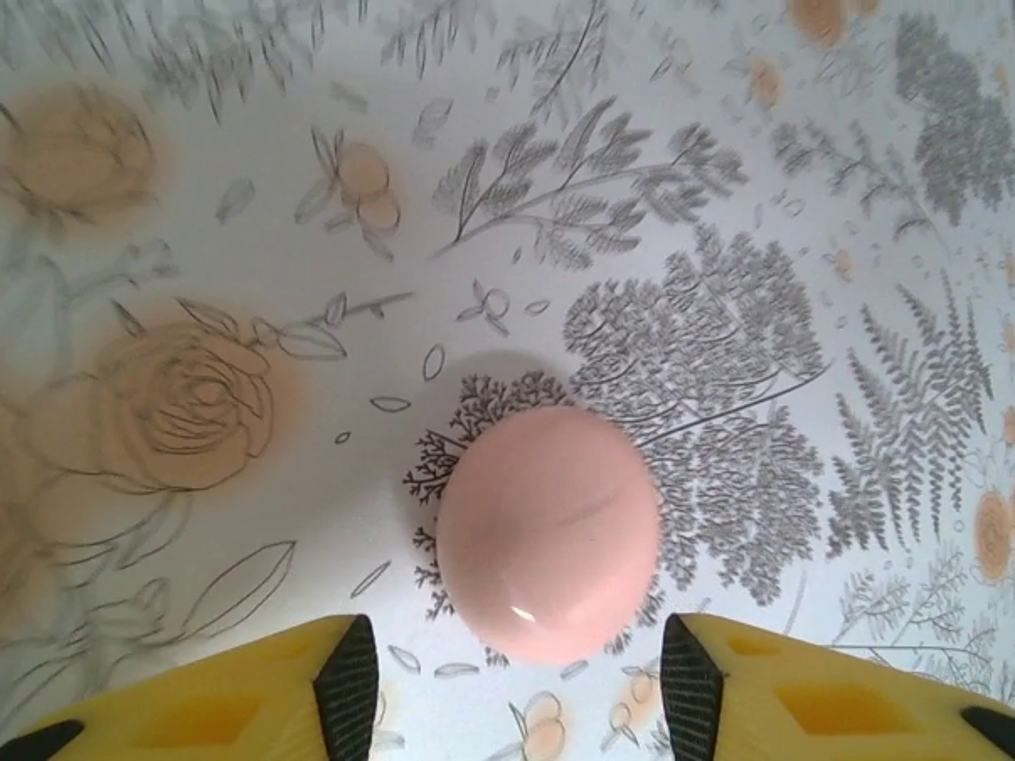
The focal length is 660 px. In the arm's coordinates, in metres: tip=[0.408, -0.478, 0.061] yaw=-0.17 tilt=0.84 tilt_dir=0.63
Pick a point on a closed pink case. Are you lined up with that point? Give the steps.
Closed pink case: pixel (551, 536)
Spot straight below the gripper: (403, 608)
Offset right in the image ≈ 0.020 m
Offset up in the image ≈ 0.013 m
Image right, in the arm's axes = (cos(yaw), sin(yaw)) = (cos(-0.17), sin(-0.17)) = (0.986, -0.169)
Image up, in the arm's axes = (-sin(yaw), cos(yaw)) = (0.169, 0.986)
Move = offset right * image right + offset up * image up = 0.020 * (0.986, -0.169) + 0.013 * (0.169, 0.986) = (0.022, 0.009) m
Target = tip + move = (0.408, -0.478) + (0.022, 0.009) = (0.430, -0.469) m
Length of the move = sqrt(0.022^2 + 0.009^2) = 0.024 m
Lined up (within 0.02 m)? 0.024 >= 0.02, so no
